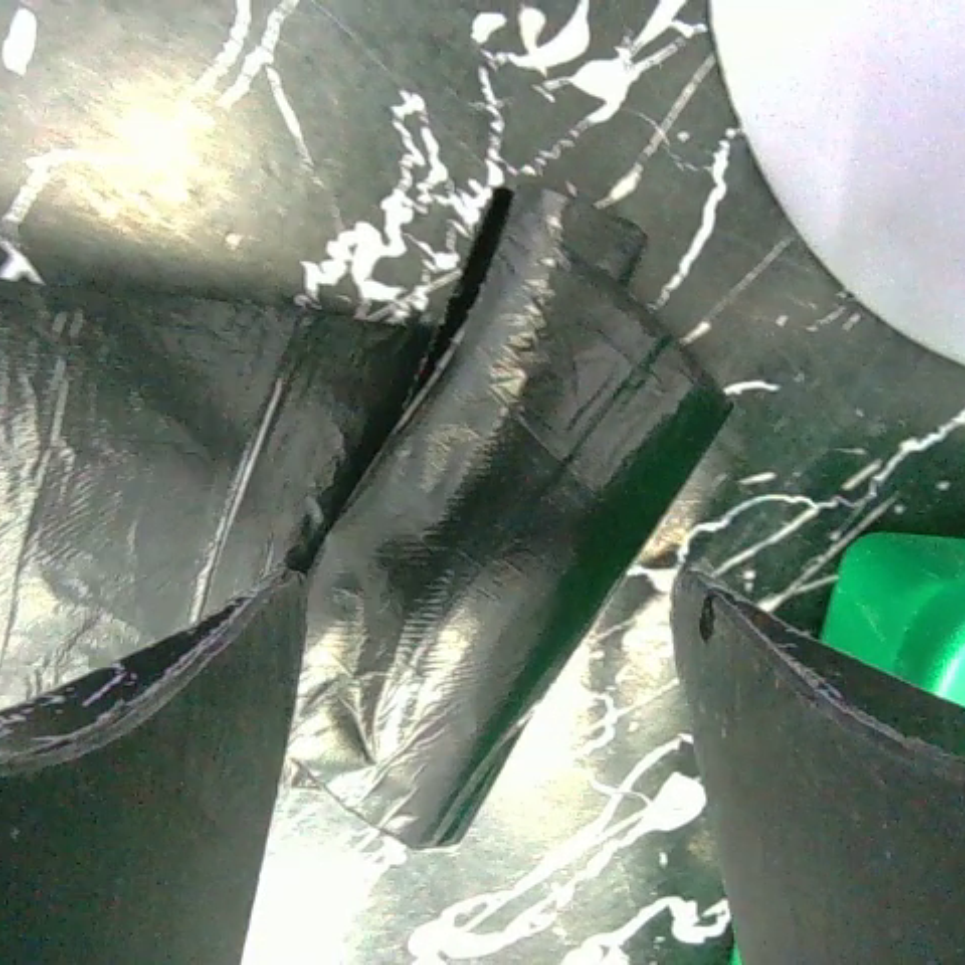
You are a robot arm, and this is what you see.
A grasp on the trash bag at (481, 543) requires a jaw opening of about six centimetres.
Judging from the image, the trash bag at (481, 543) is about twelve centimetres long.
The trash bag at (481, 543) appears at a camera distance of sixteen centimetres.
